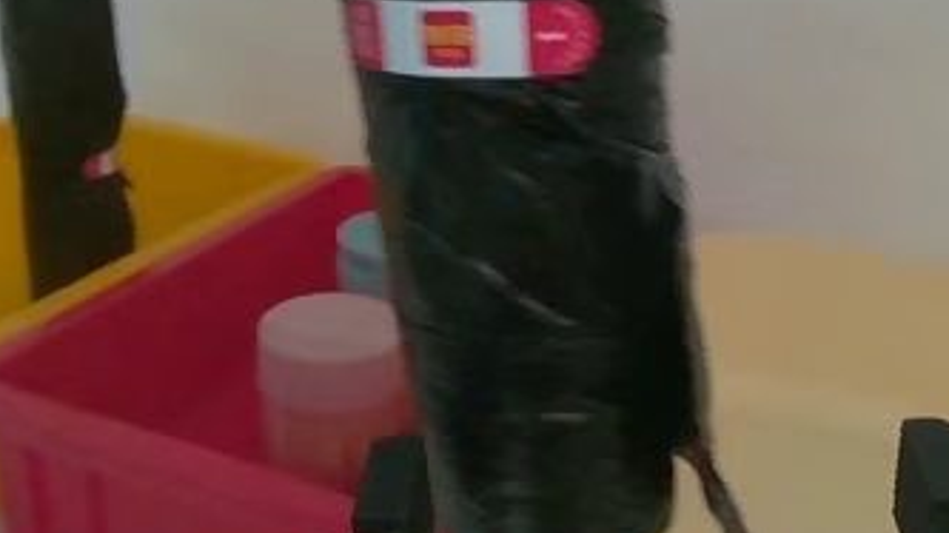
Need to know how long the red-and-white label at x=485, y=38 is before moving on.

33 mm

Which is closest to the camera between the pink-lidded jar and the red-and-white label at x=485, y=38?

the red-and-white label

